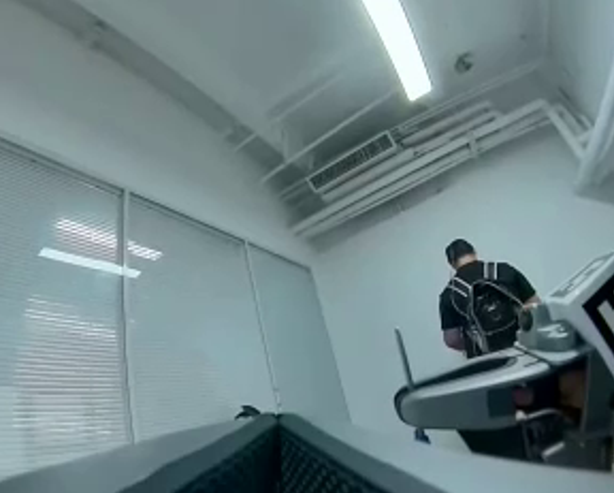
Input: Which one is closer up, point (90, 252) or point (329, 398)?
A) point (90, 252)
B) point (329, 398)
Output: A) point (90, 252)
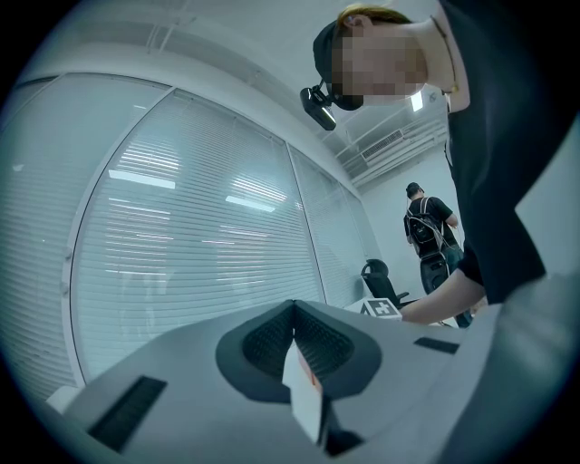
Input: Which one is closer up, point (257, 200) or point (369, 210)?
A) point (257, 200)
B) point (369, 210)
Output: A) point (257, 200)
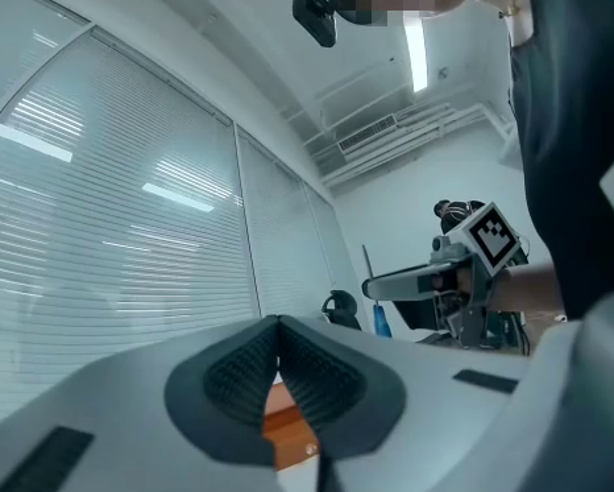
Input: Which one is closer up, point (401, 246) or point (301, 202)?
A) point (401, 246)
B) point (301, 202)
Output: B) point (301, 202)
